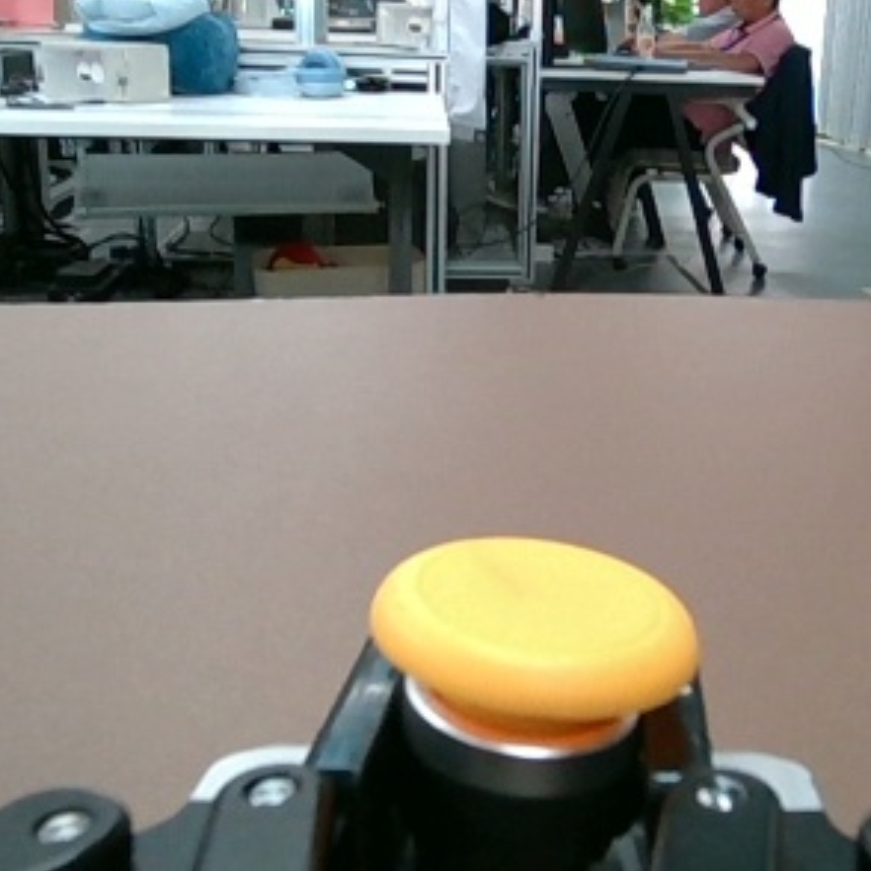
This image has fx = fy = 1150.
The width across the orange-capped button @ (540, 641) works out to 37 mm.
